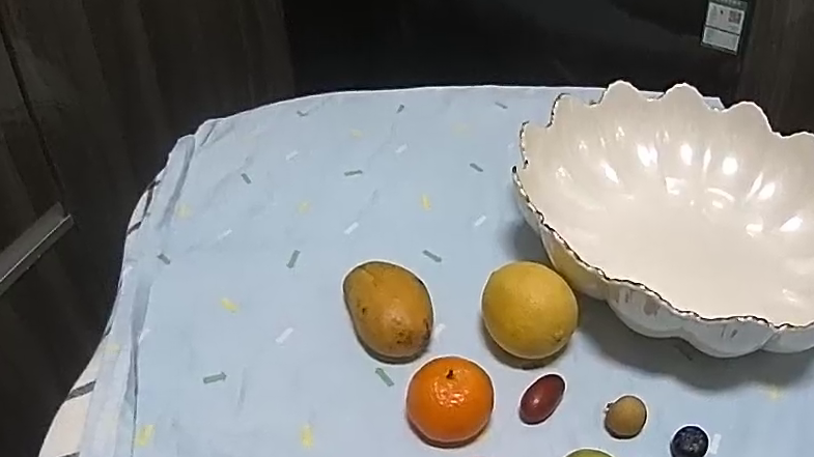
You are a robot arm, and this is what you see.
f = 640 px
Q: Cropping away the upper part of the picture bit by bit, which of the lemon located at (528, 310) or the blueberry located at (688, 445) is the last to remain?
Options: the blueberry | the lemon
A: the blueberry
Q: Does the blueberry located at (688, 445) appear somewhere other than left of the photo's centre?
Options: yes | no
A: yes
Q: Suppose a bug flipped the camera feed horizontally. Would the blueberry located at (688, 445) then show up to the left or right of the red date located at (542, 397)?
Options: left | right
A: left
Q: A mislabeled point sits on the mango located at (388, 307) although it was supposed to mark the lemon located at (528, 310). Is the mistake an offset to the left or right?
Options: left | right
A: left
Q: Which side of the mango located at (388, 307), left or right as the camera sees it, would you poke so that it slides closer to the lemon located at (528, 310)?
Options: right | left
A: left
